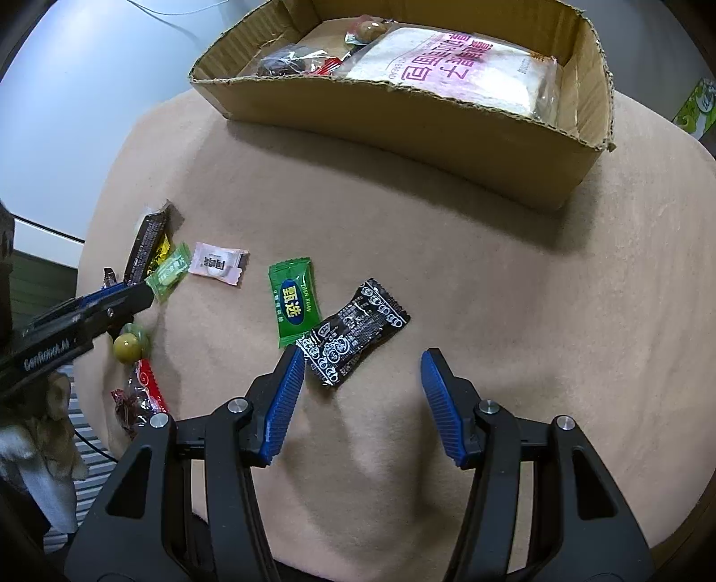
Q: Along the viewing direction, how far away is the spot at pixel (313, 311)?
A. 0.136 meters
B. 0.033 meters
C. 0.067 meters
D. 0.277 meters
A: A
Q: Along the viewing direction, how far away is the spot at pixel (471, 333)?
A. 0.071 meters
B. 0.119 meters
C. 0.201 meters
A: B
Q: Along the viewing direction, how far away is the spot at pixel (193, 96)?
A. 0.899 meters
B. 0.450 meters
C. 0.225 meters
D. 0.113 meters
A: C
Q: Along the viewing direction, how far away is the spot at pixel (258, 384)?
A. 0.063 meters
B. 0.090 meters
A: B
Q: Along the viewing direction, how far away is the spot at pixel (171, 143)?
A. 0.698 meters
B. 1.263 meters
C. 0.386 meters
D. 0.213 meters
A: D
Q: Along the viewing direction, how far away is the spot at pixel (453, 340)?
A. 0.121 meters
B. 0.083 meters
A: A
